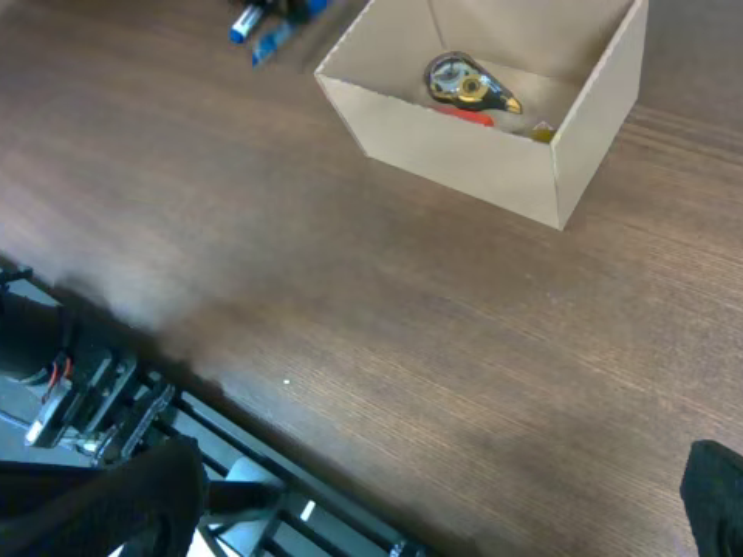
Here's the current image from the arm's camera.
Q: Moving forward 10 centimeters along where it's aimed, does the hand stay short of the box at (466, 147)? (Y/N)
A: Y
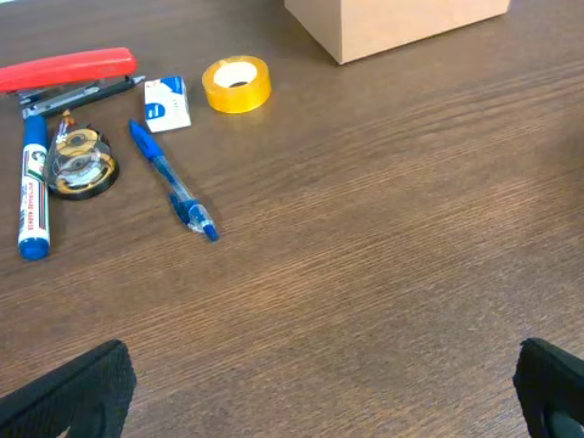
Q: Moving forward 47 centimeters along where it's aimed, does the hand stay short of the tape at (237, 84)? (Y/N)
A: N
